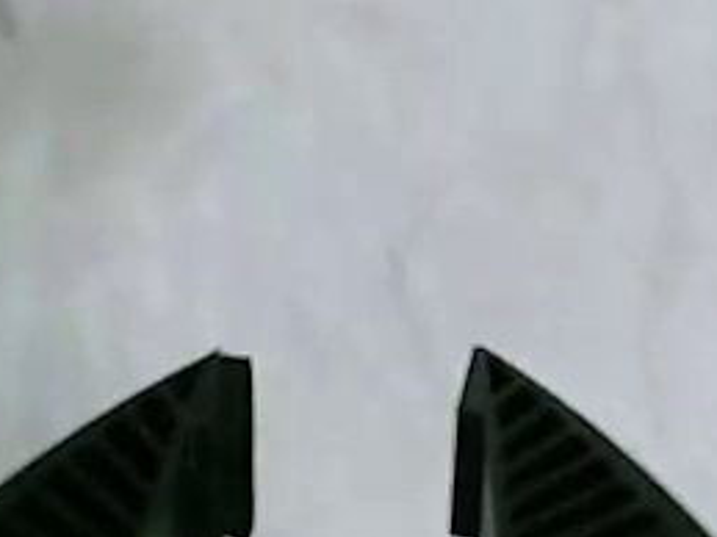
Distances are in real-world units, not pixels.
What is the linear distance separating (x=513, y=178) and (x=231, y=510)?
0.208ft

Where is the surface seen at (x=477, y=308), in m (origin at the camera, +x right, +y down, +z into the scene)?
(0.016, 0.005, 0.176)

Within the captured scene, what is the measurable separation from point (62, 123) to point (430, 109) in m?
0.05

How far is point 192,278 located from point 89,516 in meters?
0.07

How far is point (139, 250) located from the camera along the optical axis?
171mm

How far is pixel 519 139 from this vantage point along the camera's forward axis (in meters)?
0.17

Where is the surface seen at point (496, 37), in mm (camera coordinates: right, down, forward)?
(18, -30, 162)

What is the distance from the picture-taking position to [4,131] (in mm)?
165

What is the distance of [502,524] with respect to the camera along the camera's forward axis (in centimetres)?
10.6

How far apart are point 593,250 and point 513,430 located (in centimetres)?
5.9

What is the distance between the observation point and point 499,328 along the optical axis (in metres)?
0.18

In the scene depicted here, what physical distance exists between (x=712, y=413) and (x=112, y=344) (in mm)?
85

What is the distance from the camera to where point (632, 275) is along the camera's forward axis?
0.572ft

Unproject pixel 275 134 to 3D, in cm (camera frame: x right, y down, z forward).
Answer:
(-1.1, -1.8, 16.6)

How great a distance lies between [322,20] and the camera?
161mm

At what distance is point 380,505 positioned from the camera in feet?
0.61

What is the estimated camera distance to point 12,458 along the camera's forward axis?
0.18m
